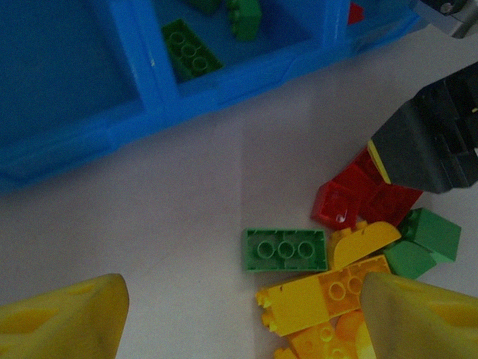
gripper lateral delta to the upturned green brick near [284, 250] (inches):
right by 1.3
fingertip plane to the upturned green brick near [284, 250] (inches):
4.5
